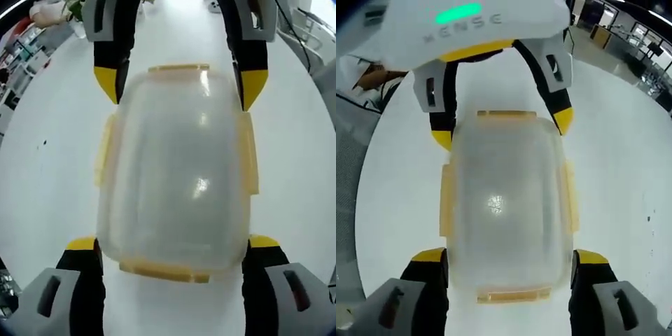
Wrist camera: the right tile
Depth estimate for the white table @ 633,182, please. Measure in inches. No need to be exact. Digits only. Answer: 8
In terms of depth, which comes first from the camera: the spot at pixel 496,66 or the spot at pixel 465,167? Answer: spot at pixel 465,167
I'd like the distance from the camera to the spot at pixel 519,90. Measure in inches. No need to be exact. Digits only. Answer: 10
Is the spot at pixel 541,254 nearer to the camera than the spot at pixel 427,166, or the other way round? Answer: spot at pixel 541,254
